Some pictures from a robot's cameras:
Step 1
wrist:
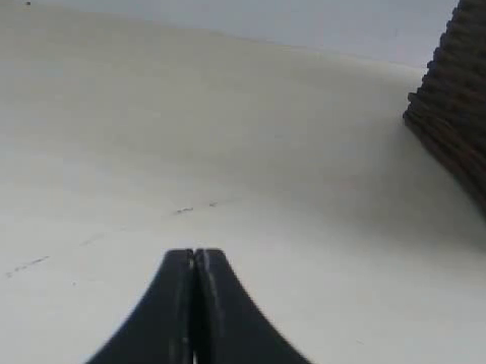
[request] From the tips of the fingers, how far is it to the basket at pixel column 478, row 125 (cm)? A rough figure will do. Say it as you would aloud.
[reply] forty-four centimetres
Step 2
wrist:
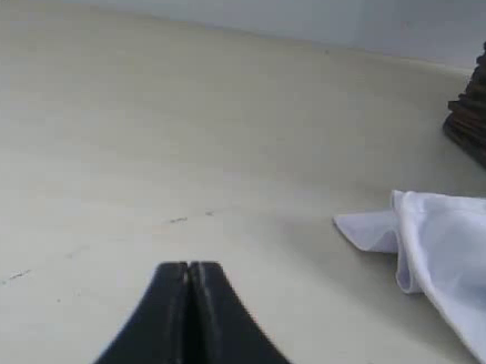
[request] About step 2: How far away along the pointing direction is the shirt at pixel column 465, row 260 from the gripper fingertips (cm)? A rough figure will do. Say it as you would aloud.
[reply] nineteen centimetres
